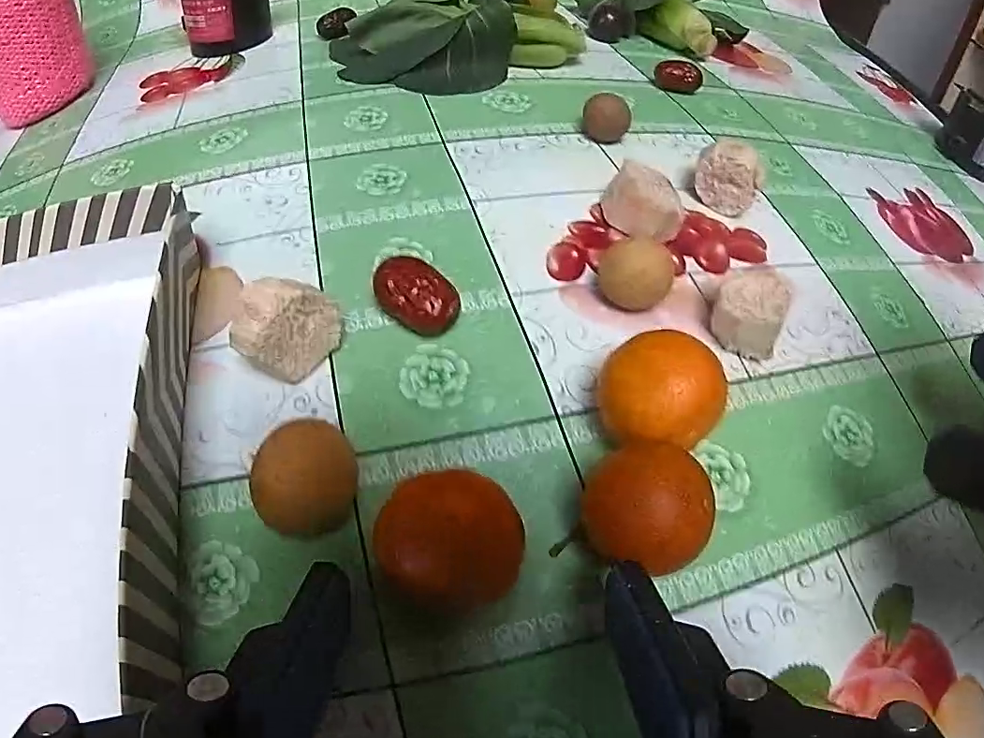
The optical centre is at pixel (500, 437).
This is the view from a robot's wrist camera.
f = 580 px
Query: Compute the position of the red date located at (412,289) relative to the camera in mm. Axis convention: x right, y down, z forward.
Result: (-18, -39, 163)
